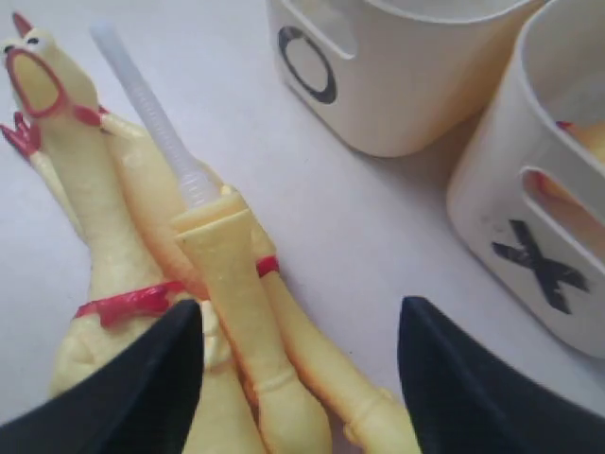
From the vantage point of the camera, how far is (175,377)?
9.3 cm

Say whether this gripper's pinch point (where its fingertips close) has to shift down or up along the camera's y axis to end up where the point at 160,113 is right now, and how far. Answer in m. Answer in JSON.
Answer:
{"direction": "up", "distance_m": 0.077}

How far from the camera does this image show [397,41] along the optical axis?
23.0 centimetres

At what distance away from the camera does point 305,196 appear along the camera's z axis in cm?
33.1

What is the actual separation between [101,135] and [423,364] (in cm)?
19.9

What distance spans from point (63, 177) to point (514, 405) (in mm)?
213

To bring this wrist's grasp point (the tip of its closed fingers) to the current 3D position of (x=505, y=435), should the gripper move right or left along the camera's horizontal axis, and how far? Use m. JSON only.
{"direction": "right", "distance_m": 0.027}

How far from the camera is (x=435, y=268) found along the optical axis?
12.22 inches

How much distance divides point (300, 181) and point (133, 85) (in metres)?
0.142

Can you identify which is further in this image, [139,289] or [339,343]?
[339,343]

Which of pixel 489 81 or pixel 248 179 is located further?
pixel 248 179

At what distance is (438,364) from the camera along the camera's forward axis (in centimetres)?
8.8

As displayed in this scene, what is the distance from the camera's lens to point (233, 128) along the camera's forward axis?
1.162ft

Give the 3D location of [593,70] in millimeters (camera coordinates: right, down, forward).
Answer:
(216, -101, 347)

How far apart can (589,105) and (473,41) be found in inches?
7.87

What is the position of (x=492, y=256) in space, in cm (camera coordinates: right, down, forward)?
(11.6, 3.0, 28.4)

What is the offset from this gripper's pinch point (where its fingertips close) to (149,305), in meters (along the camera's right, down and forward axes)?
(-0.066, 0.012, 0.086)

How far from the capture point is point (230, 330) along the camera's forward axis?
0.223m

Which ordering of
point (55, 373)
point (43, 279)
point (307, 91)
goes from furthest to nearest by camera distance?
point (307, 91) → point (43, 279) → point (55, 373)

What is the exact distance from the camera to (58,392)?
0.626ft

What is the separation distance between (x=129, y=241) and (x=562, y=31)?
0.237m

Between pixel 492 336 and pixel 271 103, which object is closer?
pixel 492 336

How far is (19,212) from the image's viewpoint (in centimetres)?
31.7

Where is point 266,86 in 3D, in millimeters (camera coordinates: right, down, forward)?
(-28, -96, 373)

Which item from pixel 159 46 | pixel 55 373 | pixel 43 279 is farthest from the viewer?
pixel 159 46

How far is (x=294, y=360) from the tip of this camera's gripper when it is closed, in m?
0.127

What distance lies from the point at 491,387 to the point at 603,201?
0.487 feet
